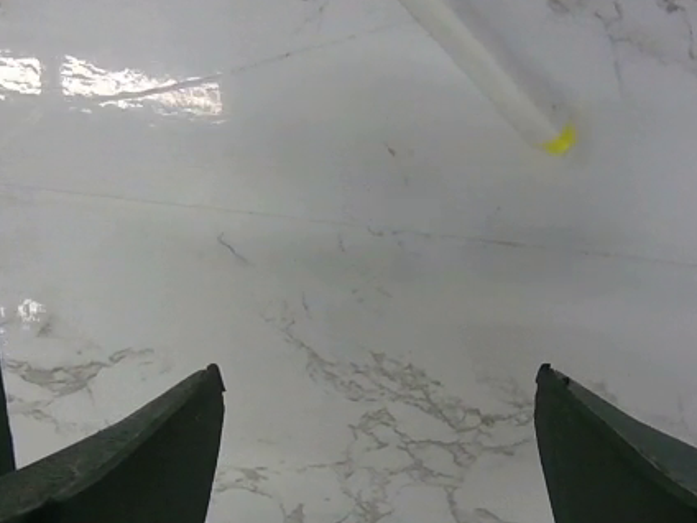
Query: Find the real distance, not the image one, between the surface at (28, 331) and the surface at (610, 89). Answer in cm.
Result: 20.8
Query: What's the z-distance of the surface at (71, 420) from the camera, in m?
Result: 0.244
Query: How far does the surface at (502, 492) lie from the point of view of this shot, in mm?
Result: 266
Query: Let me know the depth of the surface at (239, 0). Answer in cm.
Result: 18.3
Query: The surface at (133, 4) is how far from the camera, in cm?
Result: 18.3
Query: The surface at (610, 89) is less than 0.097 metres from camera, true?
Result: no
